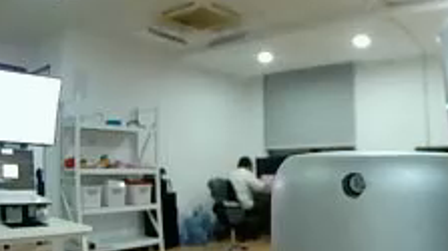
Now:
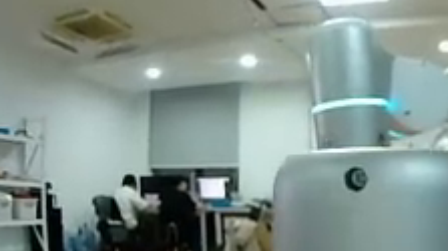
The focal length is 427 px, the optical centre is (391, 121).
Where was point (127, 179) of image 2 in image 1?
[243, 161]
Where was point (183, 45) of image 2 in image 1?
[294, 29]
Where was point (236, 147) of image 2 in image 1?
[352, 126]
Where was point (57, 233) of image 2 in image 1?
[171, 217]
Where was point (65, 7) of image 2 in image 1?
[169, 1]
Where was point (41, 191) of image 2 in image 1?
[155, 177]
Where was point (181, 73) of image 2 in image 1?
[294, 56]
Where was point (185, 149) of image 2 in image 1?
[301, 129]
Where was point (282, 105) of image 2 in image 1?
[397, 83]
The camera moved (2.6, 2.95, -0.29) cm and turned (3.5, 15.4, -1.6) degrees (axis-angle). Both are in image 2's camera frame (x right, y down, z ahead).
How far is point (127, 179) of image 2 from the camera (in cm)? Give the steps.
Match in image 1: (243, 161)
Lens distortion: too large to triangulate
Estimated depth ≈ 486.2 cm
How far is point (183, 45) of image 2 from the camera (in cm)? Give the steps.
Match in image 1: (294, 29)
Lens distortion: too large to triangulate
Estimated depth ≈ 427.3 cm
